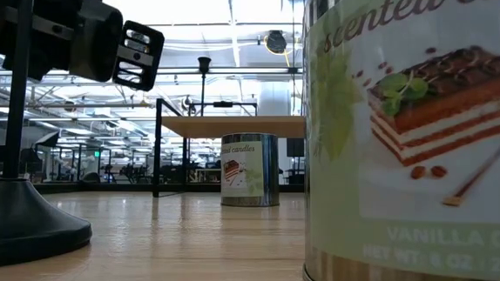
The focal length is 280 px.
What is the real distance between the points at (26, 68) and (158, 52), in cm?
16.6
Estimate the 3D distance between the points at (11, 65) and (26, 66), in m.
0.012
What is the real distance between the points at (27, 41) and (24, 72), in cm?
12.1
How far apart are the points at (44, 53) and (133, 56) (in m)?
0.067
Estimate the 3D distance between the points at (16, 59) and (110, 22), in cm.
15.7
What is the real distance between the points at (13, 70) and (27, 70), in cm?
1.2
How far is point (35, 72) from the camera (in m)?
0.311
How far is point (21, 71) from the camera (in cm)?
30.5
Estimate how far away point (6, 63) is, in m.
0.296
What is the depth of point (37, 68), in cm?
31.1
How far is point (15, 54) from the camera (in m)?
0.218
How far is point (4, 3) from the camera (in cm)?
21.0
